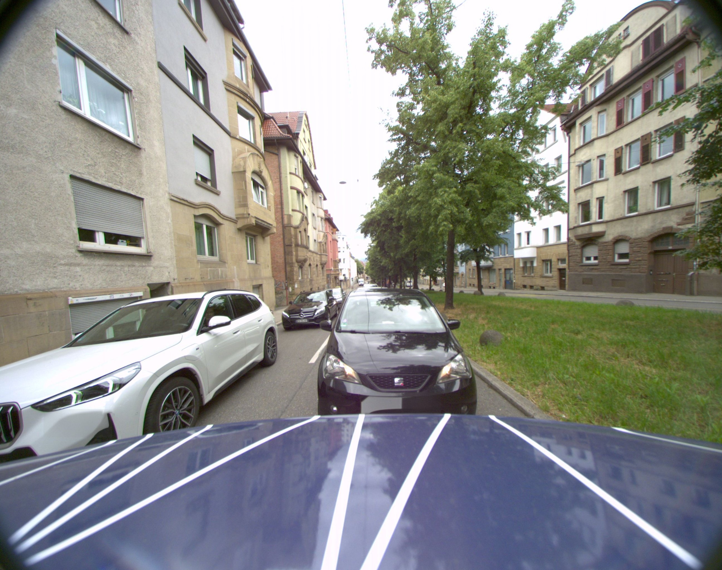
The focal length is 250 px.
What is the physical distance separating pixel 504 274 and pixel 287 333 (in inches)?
1314

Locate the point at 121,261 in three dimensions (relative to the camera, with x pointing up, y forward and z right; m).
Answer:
(0.72, 6.83, -6.51)

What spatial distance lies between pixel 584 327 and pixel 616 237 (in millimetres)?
18758

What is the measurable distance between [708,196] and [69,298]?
537 inches

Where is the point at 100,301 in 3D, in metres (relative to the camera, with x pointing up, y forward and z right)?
(-0.32, 6.19, -6.40)

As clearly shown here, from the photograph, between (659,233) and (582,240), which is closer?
(659,233)

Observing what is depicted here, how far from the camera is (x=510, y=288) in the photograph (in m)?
33.2

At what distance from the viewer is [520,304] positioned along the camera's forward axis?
12.0 meters

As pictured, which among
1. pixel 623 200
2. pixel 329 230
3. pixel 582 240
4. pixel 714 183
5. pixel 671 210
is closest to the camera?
pixel 714 183

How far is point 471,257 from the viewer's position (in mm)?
18307

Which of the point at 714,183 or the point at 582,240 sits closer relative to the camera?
the point at 714,183

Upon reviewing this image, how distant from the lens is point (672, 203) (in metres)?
15.2

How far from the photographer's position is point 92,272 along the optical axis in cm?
613

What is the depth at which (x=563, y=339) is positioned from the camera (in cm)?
551

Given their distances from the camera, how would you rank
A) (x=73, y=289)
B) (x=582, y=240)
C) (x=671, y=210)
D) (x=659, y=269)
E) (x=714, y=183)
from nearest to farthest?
(x=714, y=183), (x=73, y=289), (x=671, y=210), (x=659, y=269), (x=582, y=240)

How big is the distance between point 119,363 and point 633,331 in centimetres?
885

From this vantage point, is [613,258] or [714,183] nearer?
[714,183]

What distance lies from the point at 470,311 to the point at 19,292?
1264cm

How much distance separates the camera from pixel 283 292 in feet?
74.0

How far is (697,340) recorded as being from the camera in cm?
477

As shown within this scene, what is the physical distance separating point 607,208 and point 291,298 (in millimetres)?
26045

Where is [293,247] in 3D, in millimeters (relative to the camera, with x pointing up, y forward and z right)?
(3598, 22302, -6077)

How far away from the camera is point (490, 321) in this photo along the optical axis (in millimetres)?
8191
